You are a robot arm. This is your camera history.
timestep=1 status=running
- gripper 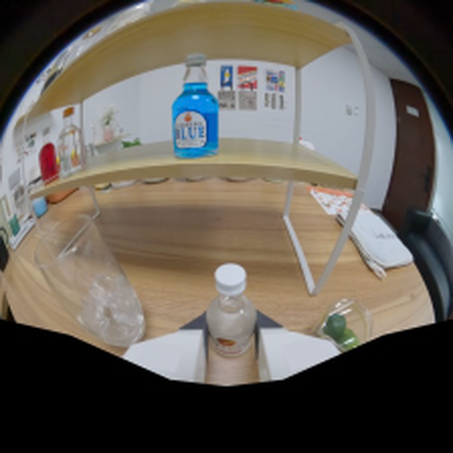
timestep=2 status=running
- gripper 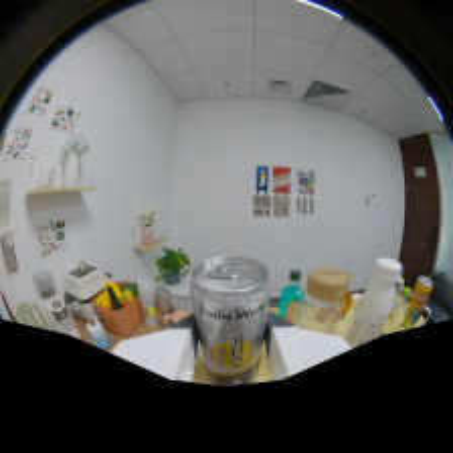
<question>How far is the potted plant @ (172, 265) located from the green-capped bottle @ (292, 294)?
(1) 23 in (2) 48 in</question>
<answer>(2)</answer>
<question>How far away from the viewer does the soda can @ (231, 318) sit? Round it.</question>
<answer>4 in</answer>
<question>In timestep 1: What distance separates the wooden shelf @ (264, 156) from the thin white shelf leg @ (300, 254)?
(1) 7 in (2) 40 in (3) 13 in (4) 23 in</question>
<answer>(1)</answer>
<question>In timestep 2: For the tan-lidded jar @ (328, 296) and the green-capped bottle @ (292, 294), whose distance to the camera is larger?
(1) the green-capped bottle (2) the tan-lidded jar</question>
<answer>(1)</answer>
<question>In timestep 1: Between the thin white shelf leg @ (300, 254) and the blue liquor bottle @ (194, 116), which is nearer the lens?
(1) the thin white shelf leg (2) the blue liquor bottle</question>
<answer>(2)</answer>
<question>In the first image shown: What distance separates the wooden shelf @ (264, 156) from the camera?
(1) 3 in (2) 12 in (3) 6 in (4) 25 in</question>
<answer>(3)</answer>
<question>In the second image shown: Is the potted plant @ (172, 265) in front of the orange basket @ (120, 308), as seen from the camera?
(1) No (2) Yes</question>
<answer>(1)</answer>
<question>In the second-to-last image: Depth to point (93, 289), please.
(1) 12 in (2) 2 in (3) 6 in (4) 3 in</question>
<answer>(4)</answer>
